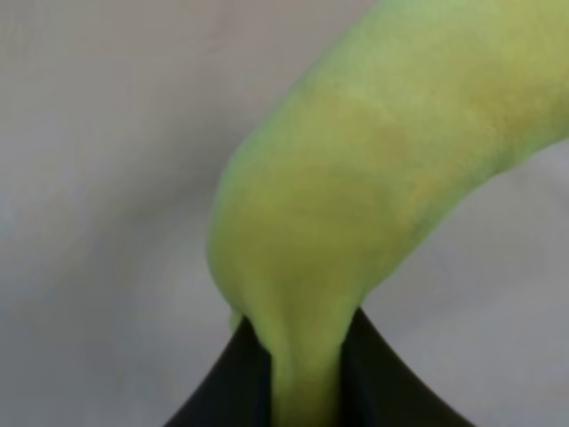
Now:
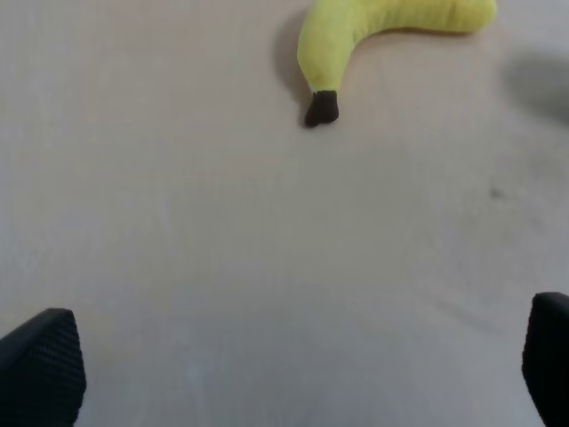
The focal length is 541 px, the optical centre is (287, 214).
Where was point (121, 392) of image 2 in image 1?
out of view
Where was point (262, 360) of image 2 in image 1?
out of view
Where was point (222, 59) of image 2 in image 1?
[217, 312]
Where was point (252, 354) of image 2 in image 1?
out of view
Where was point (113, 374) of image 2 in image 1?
out of view
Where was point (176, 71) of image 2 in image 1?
[159, 350]
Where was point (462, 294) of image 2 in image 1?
out of view
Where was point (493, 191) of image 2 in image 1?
out of view
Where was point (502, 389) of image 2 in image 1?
out of view
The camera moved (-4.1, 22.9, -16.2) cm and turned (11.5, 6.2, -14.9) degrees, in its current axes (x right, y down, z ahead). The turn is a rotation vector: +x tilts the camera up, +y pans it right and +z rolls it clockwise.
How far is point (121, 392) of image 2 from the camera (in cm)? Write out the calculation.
In image 1: out of view, so can't triangulate
Depth ~ 34.5 cm
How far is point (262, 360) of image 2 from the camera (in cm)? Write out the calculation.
In image 1: out of view, so can't triangulate
Depth ~ 35.4 cm
